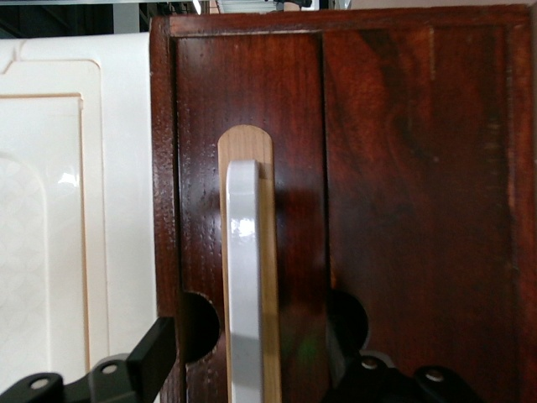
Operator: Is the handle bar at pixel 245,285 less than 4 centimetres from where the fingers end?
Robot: Yes
